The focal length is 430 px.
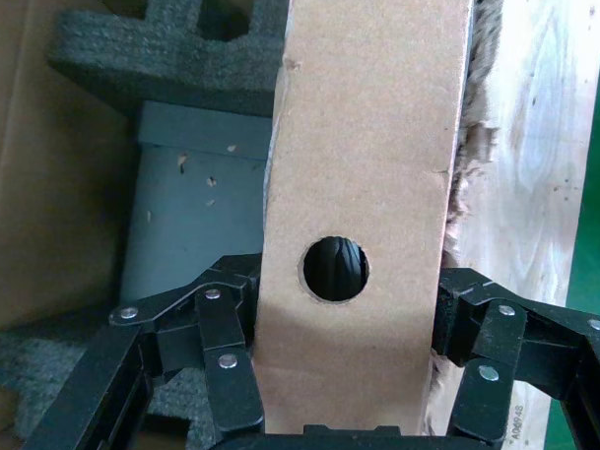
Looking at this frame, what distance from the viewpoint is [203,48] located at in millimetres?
327

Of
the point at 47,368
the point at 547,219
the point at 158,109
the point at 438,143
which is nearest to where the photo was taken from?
the point at 438,143

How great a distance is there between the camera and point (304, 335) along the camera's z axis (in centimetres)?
12.1

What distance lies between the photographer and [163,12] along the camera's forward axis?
33.3 centimetres

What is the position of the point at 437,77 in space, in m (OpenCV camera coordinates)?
(0.037, -0.039, 0.114)

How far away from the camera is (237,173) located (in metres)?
0.422

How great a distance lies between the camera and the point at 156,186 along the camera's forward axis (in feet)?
1.404

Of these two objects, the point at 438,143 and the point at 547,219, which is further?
the point at 547,219

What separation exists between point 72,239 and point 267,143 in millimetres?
208

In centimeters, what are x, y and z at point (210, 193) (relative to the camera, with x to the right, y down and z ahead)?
(-8.8, -3.1, 42.4)

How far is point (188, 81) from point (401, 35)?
0.249 meters

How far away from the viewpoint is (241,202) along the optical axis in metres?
0.422

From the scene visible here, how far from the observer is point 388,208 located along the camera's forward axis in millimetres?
116

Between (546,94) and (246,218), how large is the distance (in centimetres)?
75.3

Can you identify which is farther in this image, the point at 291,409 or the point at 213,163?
the point at 213,163

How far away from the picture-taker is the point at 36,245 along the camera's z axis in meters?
0.366

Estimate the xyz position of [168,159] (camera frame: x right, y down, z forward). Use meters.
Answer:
(-0.129, -0.065, 0.426)

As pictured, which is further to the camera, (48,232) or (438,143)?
(48,232)

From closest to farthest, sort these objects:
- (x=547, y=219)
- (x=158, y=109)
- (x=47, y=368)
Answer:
(x=47, y=368) → (x=158, y=109) → (x=547, y=219)

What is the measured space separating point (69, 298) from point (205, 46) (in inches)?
10.73

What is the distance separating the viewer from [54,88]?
357 mm

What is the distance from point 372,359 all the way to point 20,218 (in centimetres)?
33.4

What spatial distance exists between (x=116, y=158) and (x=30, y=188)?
0.390 ft
